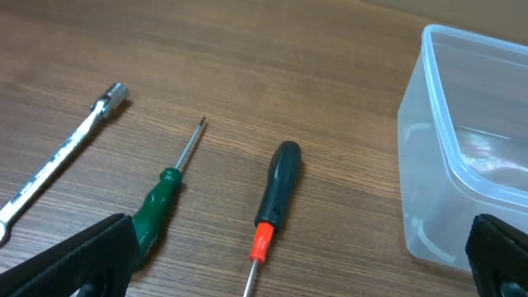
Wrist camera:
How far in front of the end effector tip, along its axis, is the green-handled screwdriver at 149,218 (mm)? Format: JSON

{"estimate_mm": 95}

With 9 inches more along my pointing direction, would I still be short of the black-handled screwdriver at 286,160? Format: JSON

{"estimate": false}

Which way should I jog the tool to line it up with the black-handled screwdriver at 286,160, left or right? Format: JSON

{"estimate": "left"}

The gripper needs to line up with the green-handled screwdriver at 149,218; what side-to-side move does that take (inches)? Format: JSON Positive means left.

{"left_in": 3.8}

